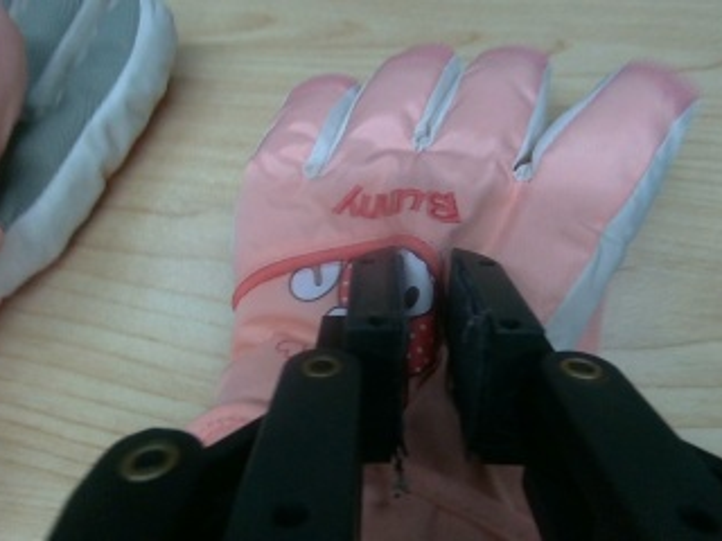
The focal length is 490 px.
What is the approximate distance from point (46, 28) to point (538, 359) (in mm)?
184

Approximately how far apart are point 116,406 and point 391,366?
96 mm

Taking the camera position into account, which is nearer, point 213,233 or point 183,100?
point 213,233

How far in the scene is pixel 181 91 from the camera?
7.32 inches

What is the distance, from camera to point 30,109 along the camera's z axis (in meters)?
0.152

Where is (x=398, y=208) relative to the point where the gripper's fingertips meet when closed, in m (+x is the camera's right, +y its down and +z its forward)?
(-0.002, -0.022, 0.013)

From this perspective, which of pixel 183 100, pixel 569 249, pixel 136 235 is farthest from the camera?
pixel 183 100

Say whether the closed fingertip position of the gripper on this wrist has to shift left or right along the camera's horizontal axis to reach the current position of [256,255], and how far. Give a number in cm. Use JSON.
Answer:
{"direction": "left", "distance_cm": 4.0}

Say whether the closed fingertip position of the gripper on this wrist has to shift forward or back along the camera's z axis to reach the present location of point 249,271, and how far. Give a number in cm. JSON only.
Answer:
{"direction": "forward", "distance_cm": 1.9}

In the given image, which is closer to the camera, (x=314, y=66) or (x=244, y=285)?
(x=244, y=285)

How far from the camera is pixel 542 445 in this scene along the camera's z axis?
0.230 feet

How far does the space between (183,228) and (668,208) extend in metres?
0.156

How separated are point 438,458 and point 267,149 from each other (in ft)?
0.331

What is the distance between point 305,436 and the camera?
0.058 metres

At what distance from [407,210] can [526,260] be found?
0.104 feet

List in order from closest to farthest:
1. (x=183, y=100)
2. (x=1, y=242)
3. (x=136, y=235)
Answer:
(x=1, y=242)
(x=136, y=235)
(x=183, y=100)

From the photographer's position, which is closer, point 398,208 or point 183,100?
point 398,208

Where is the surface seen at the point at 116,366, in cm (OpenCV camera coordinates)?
(-7.0, 2.7, 14.1)

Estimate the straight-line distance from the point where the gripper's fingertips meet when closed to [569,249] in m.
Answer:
0.040

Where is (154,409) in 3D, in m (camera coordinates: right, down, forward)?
(-0.056, 0.038, 0.135)

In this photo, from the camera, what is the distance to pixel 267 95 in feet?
0.601

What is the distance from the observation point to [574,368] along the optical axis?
7.1cm

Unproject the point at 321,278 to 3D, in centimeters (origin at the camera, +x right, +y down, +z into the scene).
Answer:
(-1.0, 0.2, 12.2)

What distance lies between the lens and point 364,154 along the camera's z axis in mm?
137

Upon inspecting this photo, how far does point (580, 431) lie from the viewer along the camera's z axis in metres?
0.057

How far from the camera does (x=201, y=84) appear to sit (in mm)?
187
